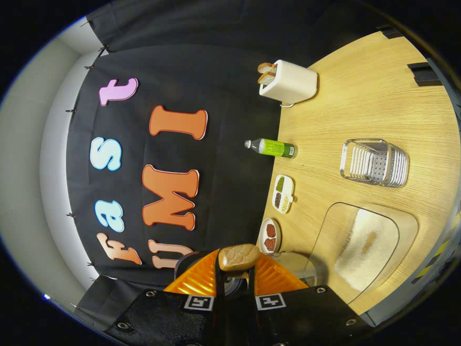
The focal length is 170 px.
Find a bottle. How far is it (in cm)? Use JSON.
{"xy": [265, 146], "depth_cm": 59.5}
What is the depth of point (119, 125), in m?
0.703
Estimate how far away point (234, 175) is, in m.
0.862
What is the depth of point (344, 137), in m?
0.366
